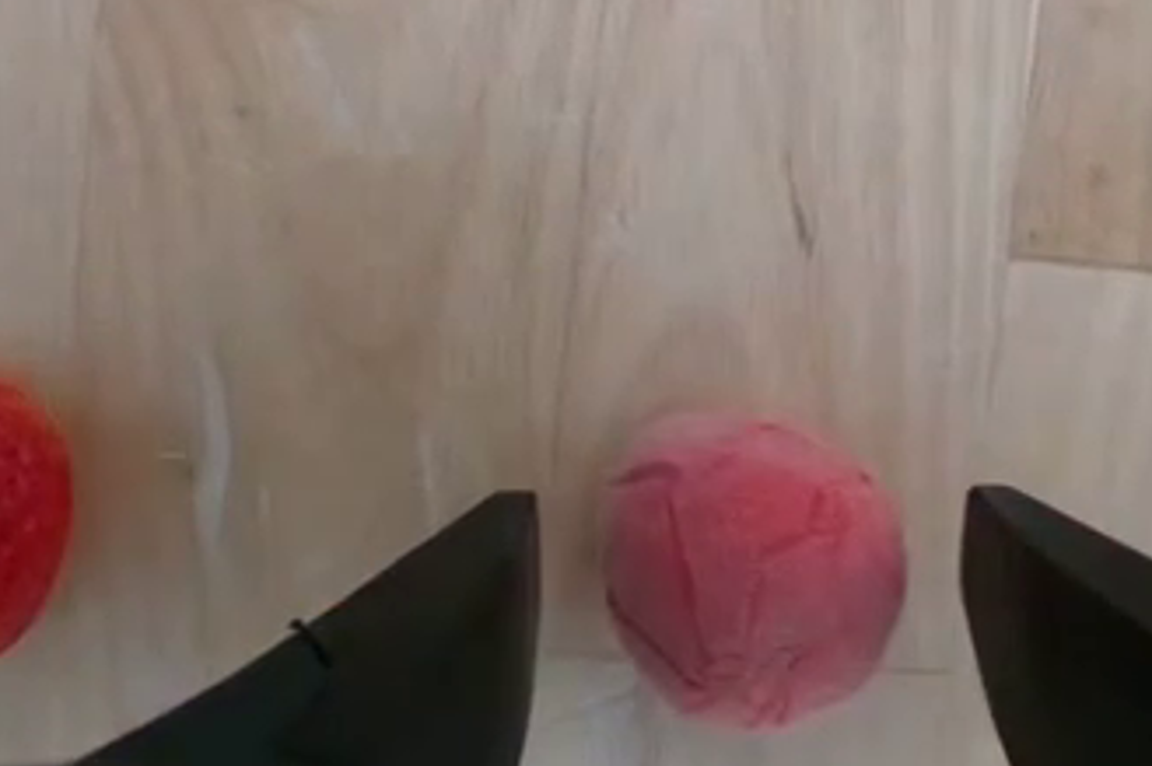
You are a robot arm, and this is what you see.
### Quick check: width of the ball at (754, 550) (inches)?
1.1 inches

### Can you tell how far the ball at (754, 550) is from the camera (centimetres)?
10.5 centimetres

